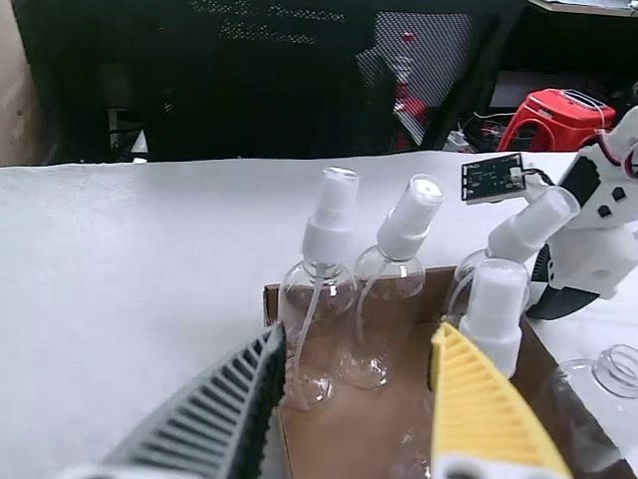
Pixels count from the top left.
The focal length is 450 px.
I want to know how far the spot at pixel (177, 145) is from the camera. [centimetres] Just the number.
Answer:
63.6
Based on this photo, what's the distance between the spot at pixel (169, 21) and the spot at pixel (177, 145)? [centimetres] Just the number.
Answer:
18.2
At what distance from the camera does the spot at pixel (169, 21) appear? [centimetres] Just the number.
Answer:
49.1
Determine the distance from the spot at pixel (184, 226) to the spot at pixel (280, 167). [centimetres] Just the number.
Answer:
14.6
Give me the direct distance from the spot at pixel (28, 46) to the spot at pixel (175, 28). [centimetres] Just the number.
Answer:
101.2
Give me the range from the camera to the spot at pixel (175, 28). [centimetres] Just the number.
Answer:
50.0
